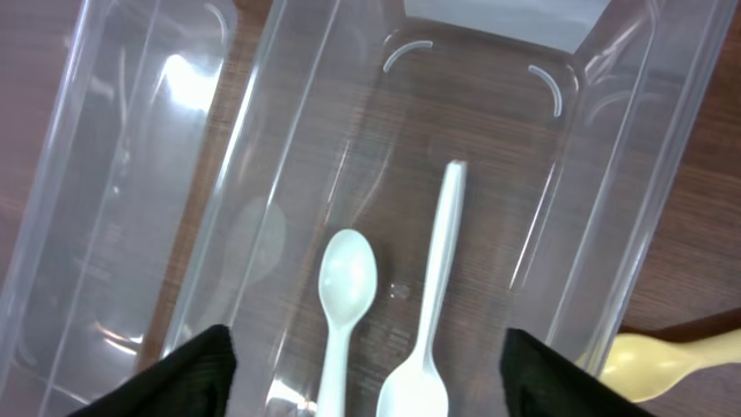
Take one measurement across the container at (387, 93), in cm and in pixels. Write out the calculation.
Actual size ≈ 40.8 cm
Edge pixels: (30, 207), (660, 207)
Size in the image = 660 - 30 = 630 px
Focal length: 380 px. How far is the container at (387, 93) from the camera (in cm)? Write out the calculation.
Distance = focal length * actual size / size in the image = 380 * 40.8 / 630 = 24.6 cm
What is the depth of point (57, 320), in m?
0.266
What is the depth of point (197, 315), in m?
0.244
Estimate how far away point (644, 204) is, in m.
0.194
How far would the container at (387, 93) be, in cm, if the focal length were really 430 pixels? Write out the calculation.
Distance = focal length * actual size / size in the image = 430 * 40.8 / 630 = 27.8 cm
